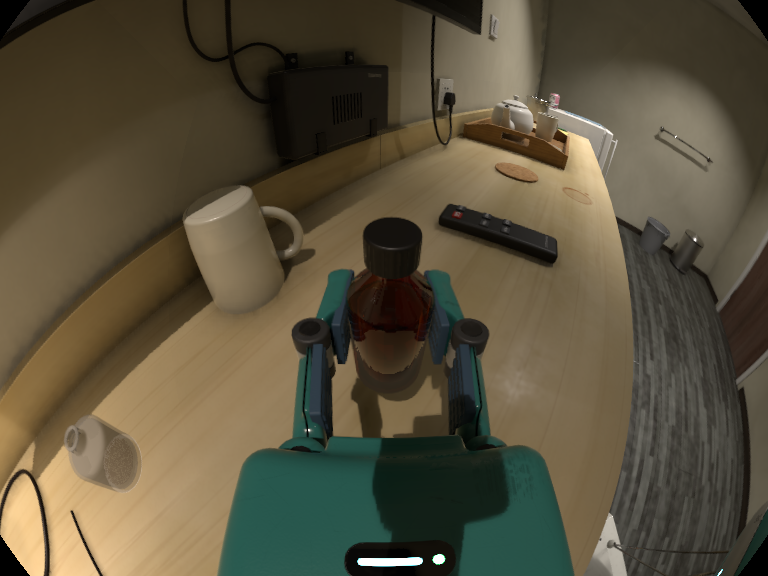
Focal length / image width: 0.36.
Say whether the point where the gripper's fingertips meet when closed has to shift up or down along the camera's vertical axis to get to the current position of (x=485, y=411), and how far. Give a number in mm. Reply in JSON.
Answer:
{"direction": "down", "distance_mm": 32}

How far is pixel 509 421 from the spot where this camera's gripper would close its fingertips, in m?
0.13

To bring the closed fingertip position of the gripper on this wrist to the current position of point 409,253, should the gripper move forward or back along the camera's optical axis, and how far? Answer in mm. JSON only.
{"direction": "back", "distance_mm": 48}

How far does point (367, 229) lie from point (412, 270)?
21 millimetres

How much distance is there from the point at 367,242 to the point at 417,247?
16 millimetres

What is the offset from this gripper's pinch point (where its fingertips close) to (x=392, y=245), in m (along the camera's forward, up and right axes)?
(-0.050, 0.022, 0.000)

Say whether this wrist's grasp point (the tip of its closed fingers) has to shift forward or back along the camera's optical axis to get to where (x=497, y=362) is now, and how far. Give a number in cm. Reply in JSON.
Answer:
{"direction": "forward", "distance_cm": 7.0}

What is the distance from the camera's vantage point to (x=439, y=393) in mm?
189

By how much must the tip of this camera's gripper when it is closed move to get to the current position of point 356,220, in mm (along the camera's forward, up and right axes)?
(216, 97, -39)

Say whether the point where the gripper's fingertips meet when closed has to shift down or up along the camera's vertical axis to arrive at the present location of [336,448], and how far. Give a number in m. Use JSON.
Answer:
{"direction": "down", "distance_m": 0.028}

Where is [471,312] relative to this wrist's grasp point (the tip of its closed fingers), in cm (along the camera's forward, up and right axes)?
(10.8, -1.4, 7.8)

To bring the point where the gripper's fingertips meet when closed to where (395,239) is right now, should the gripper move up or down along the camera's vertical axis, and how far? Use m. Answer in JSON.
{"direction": "up", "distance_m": 0.024}

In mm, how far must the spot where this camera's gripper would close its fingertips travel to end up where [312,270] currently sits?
168

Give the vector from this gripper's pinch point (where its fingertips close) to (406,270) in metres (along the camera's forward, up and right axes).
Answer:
(-0.043, 0.014, 0.005)

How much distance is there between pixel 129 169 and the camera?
167 mm

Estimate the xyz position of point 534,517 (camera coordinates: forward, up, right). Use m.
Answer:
(0.034, -0.044, 0.029)

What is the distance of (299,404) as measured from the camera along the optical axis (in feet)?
0.27

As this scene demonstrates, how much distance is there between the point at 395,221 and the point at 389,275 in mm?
20

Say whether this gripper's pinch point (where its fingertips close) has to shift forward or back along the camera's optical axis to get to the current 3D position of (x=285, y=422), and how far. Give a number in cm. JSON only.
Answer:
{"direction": "forward", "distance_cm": 3.4}

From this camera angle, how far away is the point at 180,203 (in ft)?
0.77
